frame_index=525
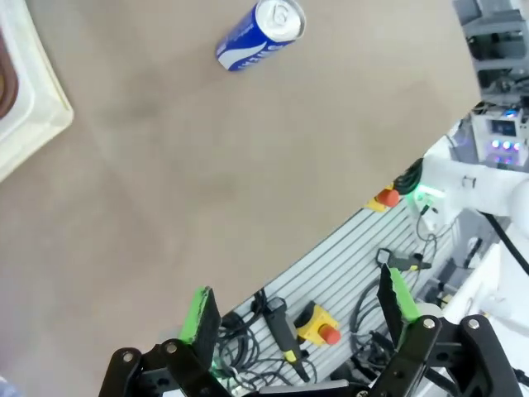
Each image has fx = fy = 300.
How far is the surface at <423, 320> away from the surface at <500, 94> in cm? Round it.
Just about 280 centimetres.
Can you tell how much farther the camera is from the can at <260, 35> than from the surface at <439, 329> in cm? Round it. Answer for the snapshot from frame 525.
That's about 15 centimetres.
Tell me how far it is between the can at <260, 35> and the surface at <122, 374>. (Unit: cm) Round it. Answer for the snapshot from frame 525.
Straight line: 27 centimetres.
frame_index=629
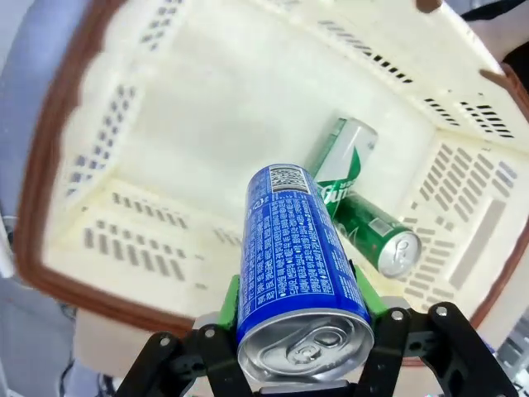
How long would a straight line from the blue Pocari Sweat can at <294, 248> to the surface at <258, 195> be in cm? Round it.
roughly 6 centimetres
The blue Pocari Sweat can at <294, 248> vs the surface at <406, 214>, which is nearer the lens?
The blue Pocari Sweat can at <294, 248> is closest.
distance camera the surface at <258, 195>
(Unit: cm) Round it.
The surface at <258, 195> sits about 17 centimetres away.
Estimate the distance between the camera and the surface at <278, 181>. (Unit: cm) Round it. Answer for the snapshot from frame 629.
I'd estimate 18 centimetres.
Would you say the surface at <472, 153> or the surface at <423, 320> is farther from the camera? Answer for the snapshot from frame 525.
Probably the surface at <472, 153>.
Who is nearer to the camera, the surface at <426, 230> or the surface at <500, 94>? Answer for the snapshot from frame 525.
Pretty sure it's the surface at <426, 230>.
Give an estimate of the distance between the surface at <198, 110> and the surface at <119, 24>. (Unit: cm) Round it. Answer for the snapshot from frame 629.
Somewhere around 19 centimetres.
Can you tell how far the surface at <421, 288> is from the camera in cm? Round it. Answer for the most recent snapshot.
The depth is 32 centimetres.
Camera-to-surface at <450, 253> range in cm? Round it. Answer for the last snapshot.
It's about 30 centimetres away.
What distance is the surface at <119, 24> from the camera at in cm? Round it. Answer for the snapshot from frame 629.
That's 11 centimetres.
